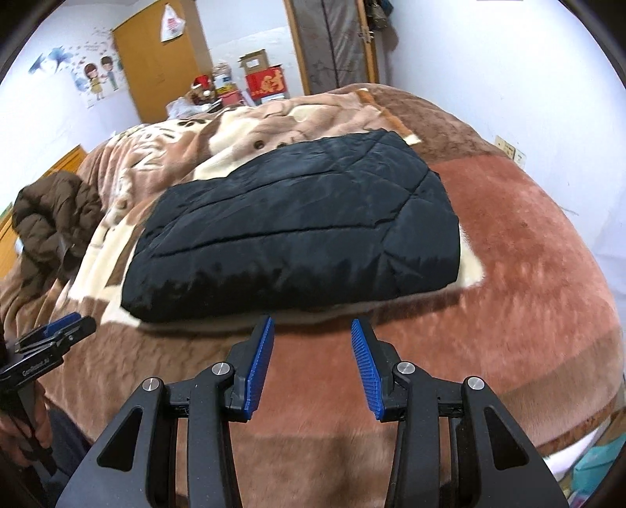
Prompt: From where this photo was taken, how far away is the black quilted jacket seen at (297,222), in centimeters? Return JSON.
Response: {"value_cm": 24.6}

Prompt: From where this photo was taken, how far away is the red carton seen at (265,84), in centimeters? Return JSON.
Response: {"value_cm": 204.4}

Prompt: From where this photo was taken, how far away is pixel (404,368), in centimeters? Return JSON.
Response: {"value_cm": 7.3}

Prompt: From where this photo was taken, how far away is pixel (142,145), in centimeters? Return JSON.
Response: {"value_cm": 61.3}

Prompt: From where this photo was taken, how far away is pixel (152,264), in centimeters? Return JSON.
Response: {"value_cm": 28.1}

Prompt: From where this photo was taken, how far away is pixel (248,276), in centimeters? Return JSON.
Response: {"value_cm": 24.0}

